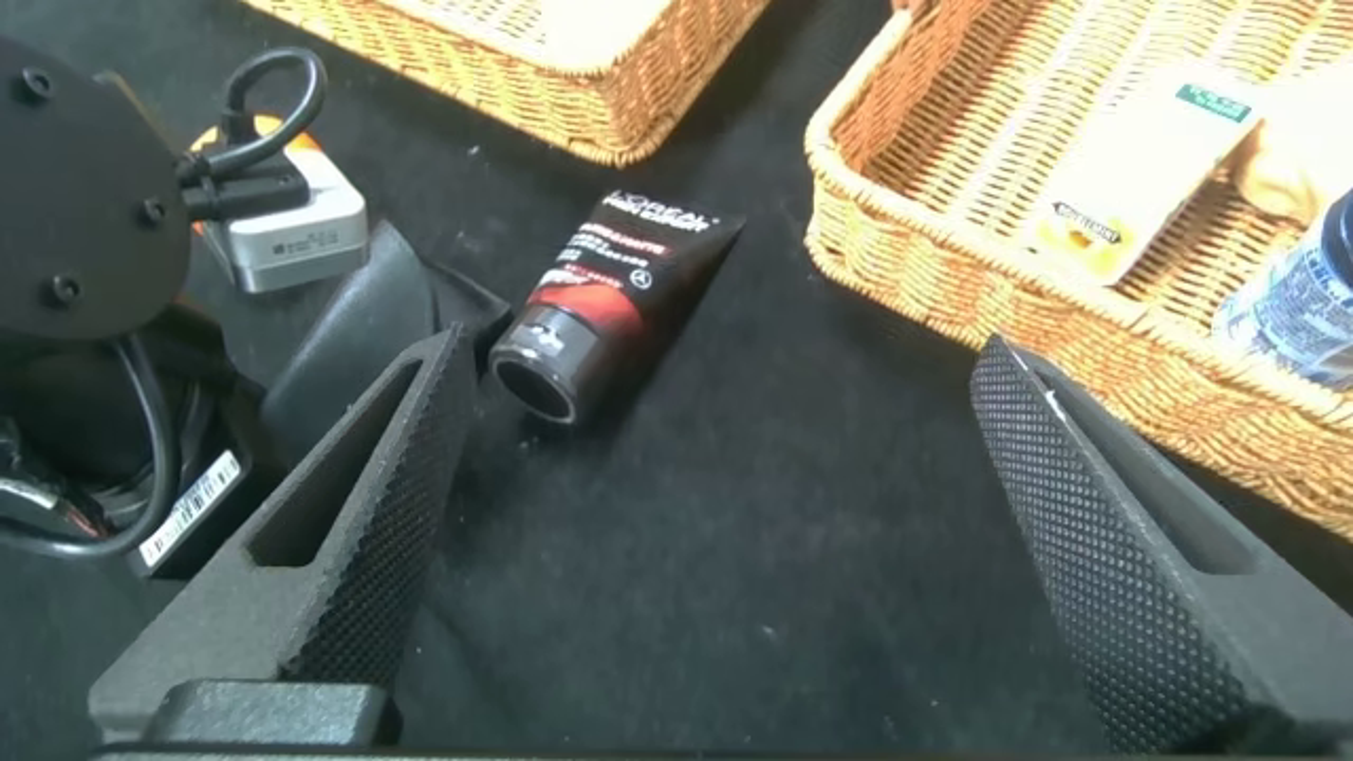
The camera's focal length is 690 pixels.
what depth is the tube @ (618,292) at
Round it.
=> about 11 inches
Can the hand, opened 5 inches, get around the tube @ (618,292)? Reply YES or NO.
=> YES
